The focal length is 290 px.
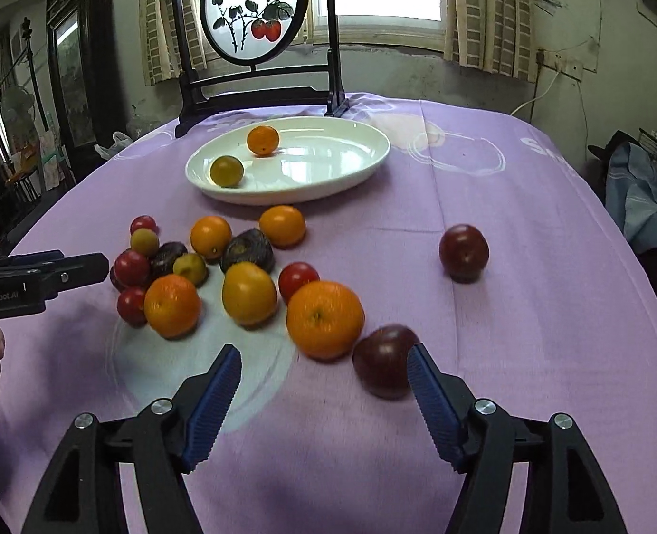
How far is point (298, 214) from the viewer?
242 millimetres

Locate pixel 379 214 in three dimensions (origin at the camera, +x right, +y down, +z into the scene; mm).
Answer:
(50, -51, 278)

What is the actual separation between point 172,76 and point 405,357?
1330 millimetres

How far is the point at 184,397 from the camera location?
0.252ft

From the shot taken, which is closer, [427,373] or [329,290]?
[427,373]

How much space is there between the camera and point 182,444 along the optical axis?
0.060 m

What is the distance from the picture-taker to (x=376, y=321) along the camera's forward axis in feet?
0.631

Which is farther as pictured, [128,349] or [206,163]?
[206,163]

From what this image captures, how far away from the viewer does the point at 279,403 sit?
0.503 feet

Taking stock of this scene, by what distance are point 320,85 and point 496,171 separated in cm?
97.0

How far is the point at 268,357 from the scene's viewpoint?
0.176m

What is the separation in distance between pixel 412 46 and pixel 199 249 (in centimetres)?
108.5

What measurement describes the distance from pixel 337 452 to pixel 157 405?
0.100 meters

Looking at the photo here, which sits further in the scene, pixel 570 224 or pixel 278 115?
pixel 278 115

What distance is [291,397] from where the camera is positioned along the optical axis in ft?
0.511

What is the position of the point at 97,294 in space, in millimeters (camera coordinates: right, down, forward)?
(-224, 25, 219)

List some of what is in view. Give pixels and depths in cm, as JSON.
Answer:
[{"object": "dark plum", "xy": [385, 361], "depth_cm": 13.8}, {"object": "big orange", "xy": [325, 319], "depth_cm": 15.4}]

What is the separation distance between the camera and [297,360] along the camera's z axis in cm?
17.3
